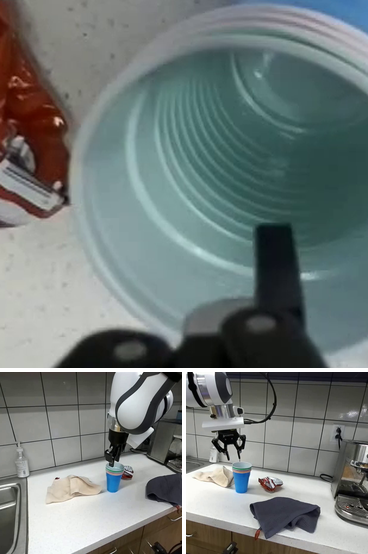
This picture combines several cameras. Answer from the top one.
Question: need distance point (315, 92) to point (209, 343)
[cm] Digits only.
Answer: 19.0

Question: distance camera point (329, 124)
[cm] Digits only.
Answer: 30.6

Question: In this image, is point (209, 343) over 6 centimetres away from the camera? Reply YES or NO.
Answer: YES

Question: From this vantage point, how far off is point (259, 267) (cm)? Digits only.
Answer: 14.9

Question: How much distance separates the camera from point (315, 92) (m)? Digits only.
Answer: 0.306

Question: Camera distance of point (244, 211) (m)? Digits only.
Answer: 0.267

